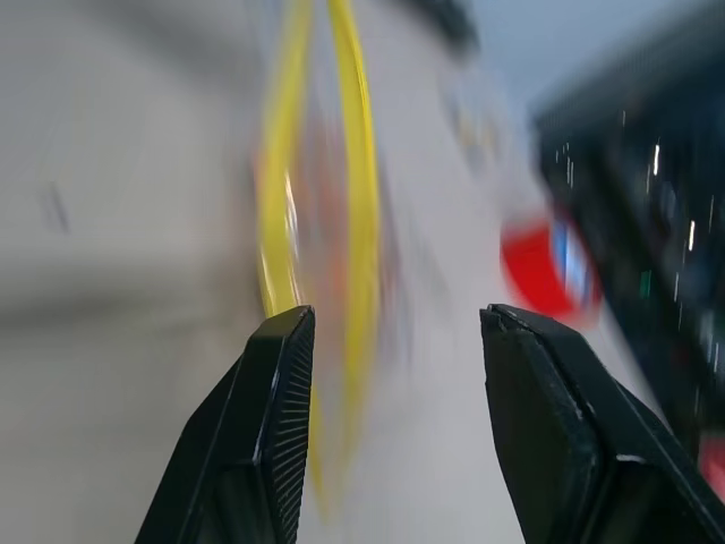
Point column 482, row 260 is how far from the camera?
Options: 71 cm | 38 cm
38 cm
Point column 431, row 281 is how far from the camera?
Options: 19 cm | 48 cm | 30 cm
30 cm
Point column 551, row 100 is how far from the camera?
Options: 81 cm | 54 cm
81 cm
